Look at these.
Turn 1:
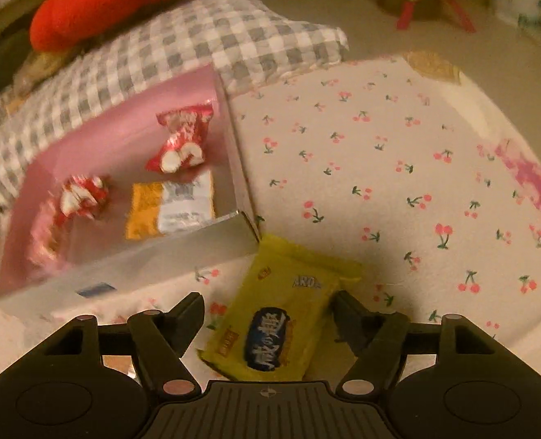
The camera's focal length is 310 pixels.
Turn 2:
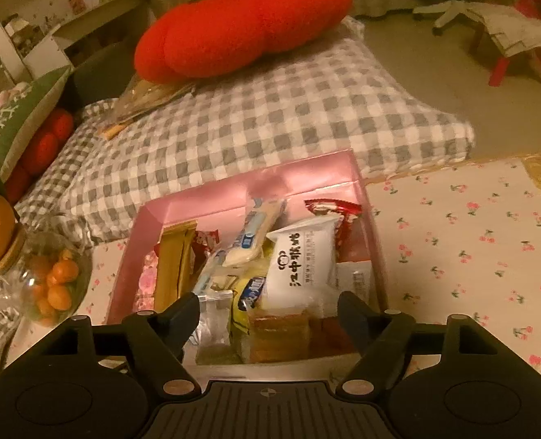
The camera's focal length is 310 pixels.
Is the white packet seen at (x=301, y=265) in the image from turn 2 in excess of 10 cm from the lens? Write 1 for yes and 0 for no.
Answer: 1
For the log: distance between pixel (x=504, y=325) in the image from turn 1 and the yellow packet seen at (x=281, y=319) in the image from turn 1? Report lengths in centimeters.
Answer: 13.4 cm
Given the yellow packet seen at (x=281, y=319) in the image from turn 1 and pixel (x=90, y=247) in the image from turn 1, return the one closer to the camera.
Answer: The yellow packet seen at (x=281, y=319) in the image from turn 1
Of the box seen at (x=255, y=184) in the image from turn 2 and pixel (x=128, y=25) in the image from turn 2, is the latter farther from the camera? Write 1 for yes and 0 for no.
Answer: 1
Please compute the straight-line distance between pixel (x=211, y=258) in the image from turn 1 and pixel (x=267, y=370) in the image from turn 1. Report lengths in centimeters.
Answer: 9.4 cm
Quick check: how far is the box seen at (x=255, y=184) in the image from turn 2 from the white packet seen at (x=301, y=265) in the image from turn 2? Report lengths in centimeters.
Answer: 13.5 cm
